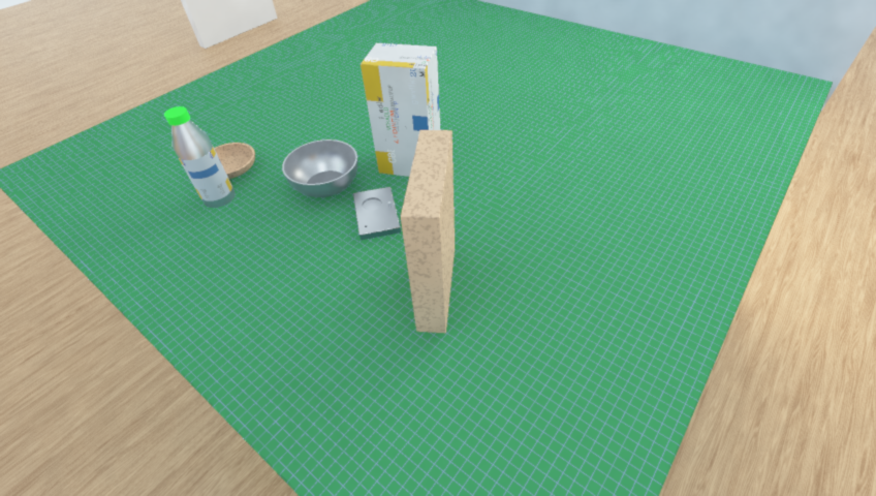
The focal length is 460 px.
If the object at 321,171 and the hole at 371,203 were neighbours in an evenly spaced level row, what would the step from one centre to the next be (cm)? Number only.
11.0

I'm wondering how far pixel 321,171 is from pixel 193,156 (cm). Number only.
20.2

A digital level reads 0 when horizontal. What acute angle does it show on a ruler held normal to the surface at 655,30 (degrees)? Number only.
0

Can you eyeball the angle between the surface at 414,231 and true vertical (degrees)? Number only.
0

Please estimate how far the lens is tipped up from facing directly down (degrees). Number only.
43

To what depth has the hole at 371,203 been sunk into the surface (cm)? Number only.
0.4

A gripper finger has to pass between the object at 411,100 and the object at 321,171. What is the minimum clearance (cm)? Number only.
3.1

